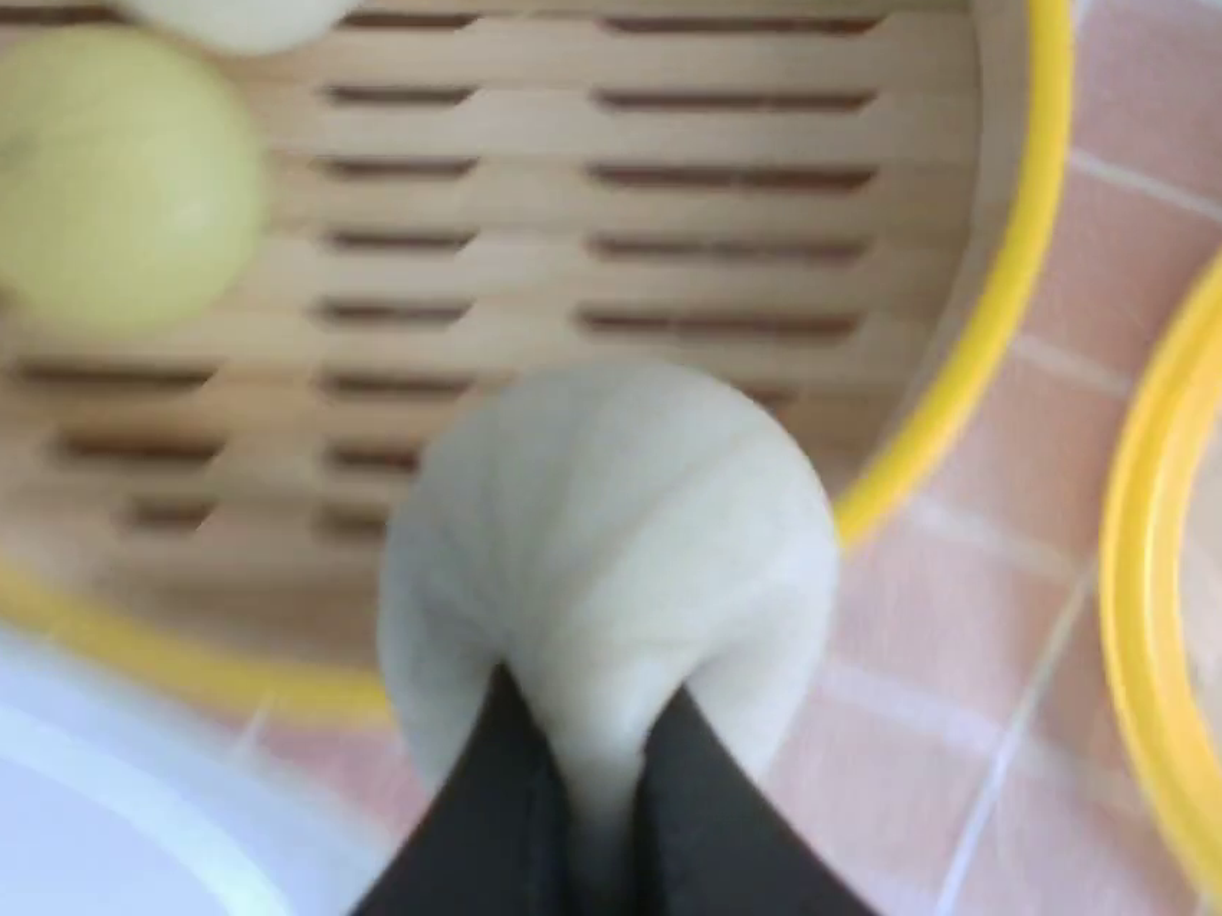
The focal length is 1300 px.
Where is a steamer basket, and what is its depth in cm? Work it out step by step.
Position in the image: (669, 130)
Opposite edges: (365, 6), (365, 715)
Apparent size = 715 - 6 = 709 px
True size ≈ 12.7 cm
Depth = focal length × true size / apparent size = 1300 × 12.7 / 709 = 23.3 cm
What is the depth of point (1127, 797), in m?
0.259
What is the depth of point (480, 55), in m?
0.236
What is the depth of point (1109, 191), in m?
0.253
